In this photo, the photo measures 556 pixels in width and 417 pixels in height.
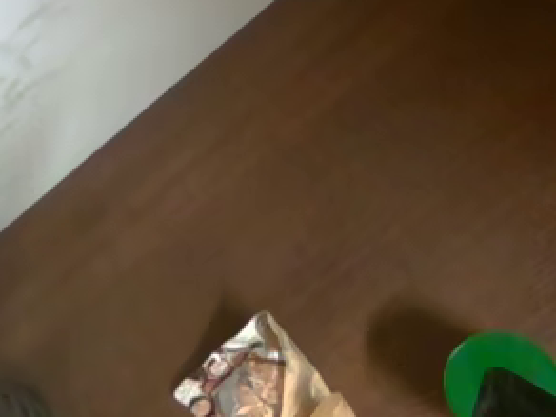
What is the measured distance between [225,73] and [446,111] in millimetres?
229

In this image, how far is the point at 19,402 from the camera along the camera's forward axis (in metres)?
0.522

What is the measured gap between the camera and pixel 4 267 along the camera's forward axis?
2.167 ft

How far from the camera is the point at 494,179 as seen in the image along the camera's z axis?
54.6 cm

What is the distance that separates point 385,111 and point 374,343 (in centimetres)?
21.2

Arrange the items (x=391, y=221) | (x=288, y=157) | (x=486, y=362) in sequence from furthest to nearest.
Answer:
(x=288, y=157), (x=391, y=221), (x=486, y=362)

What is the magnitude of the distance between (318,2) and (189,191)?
24.4 cm

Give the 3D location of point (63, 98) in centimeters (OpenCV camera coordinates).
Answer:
(-21.8, -11.2, 59.9)

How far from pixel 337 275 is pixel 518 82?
22.6cm

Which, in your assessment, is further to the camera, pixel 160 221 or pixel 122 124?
pixel 122 124

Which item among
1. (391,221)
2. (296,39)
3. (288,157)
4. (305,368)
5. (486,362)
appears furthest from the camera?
(296,39)

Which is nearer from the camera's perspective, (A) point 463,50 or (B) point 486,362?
(B) point 486,362

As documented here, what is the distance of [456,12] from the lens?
0.612 meters

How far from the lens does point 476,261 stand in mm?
527

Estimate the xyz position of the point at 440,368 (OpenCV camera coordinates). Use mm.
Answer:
(119, 120, 506)

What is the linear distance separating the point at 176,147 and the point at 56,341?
0.777ft

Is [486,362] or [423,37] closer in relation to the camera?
[486,362]

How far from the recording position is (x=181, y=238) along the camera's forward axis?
0.609 m

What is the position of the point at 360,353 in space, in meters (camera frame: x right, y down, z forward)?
(0.063, 0.116, 0.526)

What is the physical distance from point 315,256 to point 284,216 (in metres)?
0.048

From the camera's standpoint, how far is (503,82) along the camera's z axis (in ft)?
1.882

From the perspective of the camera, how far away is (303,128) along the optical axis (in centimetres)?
61.5

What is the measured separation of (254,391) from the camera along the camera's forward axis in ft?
1.624
